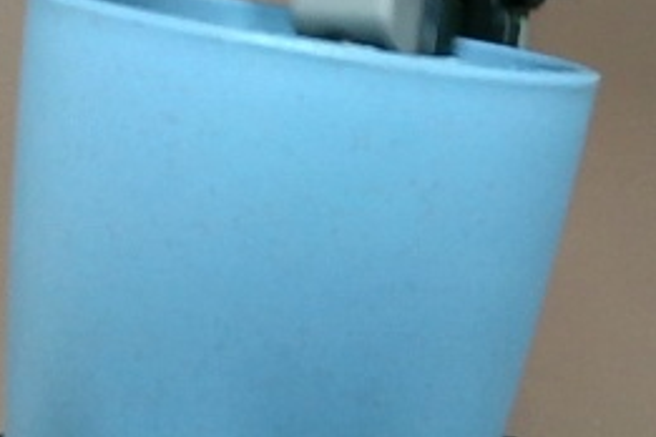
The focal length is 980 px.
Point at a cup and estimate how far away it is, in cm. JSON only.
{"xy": [285, 234], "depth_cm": 10.1}
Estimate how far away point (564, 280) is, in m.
0.573
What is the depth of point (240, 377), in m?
0.106
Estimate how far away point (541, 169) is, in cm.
11.0
